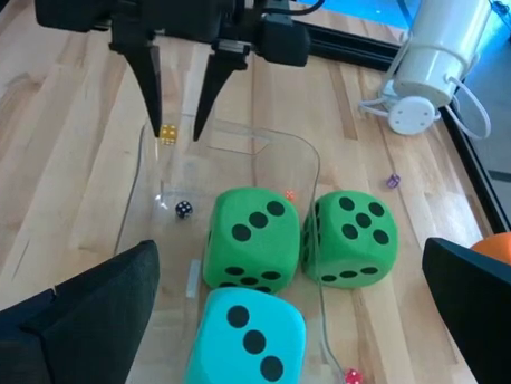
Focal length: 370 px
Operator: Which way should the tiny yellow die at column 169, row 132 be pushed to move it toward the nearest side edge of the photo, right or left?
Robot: left
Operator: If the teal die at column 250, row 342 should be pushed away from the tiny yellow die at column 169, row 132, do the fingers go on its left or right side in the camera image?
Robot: left
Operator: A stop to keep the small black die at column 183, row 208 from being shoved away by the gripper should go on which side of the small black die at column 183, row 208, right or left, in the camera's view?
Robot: left
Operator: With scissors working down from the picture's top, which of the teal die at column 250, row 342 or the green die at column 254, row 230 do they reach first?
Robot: the green die
